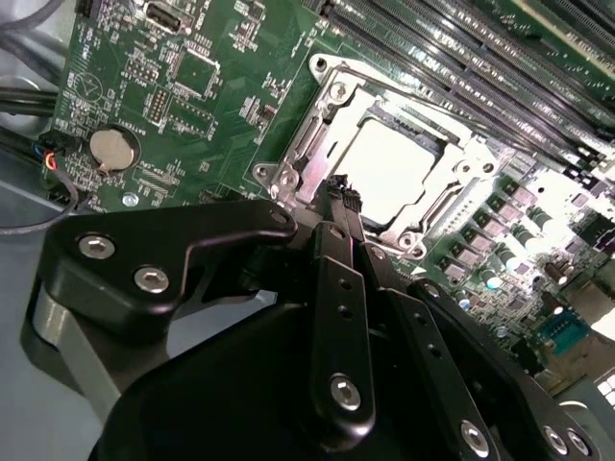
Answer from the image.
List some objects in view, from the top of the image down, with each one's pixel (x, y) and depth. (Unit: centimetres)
- black cable: [34, 61]; 17.6 cm
- black RAM slot: [449, 69]; 16.0 cm
- green motherboard: [209, 91]; 16.8 cm
- black cable: [51, 96]; 18.0 cm
- black cable: [13, 108]; 17.9 cm
- black cable: [25, 156]; 19.6 cm
- black cable: [61, 176]; 17.0 cm

